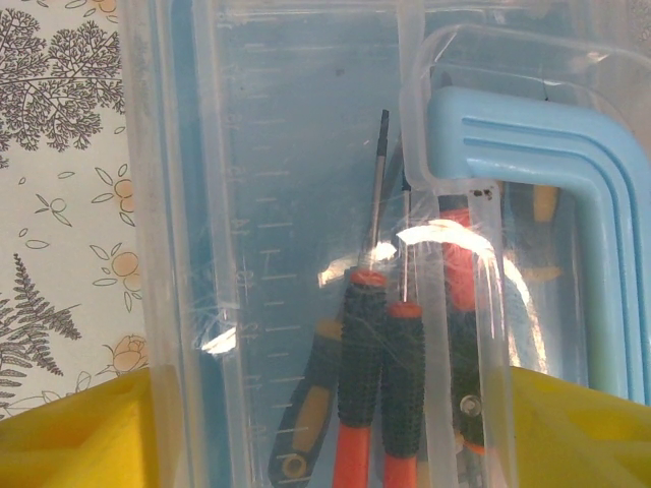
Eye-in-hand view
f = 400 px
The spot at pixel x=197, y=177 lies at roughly 8 in from the camera.
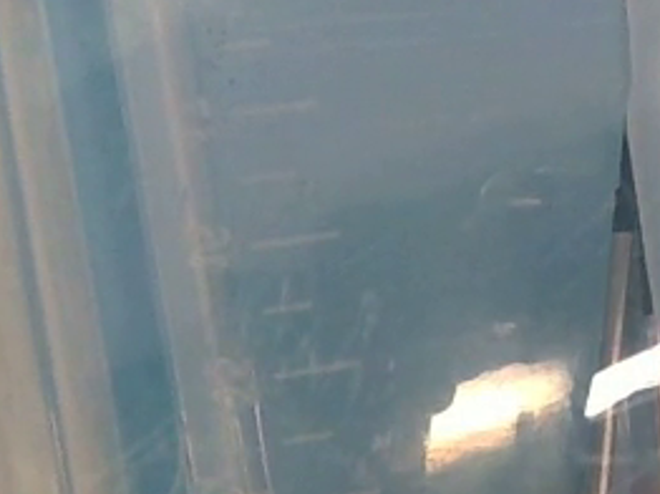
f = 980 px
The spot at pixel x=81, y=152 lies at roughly 8 in from the camera.
